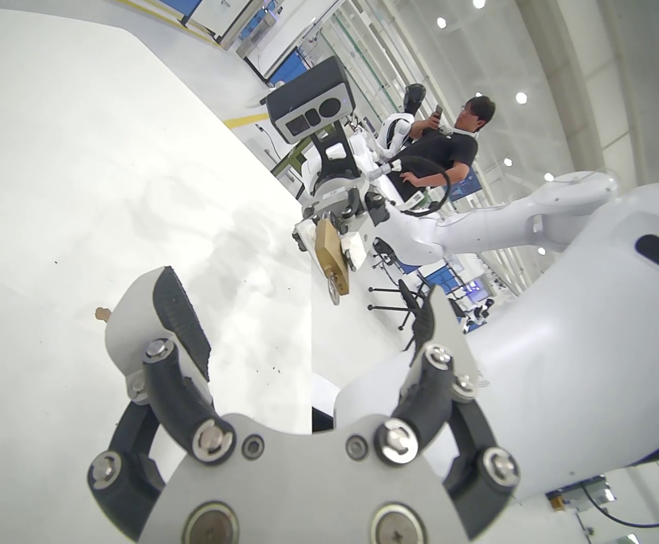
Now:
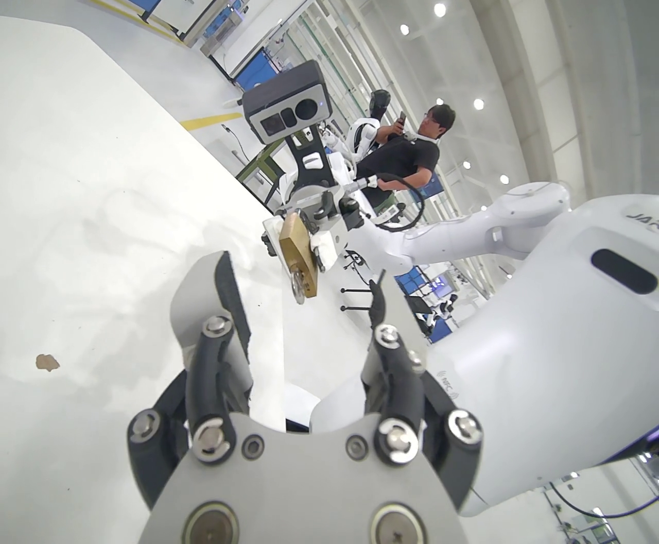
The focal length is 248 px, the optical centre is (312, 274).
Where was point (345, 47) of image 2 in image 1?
[379, 43]
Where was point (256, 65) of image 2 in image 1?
[289, 65]
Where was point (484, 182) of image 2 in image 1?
[526, 180]
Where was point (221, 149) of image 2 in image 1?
[256, 147]
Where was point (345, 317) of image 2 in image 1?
[372, 316]
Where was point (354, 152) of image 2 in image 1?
[386, 148]
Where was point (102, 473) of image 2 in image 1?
hidden
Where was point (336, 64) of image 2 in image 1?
[369, 60]
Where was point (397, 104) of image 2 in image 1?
[433, 99]
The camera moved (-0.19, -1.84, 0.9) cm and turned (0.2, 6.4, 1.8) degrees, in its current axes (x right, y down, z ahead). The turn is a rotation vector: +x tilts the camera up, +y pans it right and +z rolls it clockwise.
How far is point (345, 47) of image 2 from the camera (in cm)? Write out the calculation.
In image 1: (379, 43)
Lens distortion: too large to triangulate
Estimated depth: about 433.3 cm
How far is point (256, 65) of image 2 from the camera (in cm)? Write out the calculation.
In image 1: (289, 65)
Lens distortion: too large to triangulate
Estimated depth: about 451.9 cm
